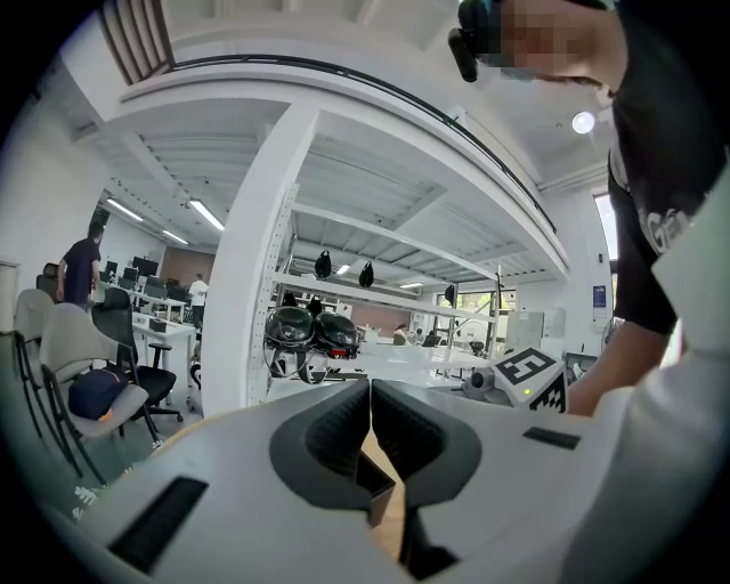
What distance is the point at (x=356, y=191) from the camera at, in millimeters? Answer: 2082 millimeters.
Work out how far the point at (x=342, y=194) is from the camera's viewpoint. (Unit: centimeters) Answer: 217.5 centimeters.
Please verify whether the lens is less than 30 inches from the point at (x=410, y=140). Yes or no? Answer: No.
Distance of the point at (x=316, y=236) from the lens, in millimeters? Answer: 1365 millimeters.
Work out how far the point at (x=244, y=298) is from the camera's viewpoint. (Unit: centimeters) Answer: 70.2 centimeters.
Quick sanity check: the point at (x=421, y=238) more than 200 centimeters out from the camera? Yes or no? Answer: Yes.
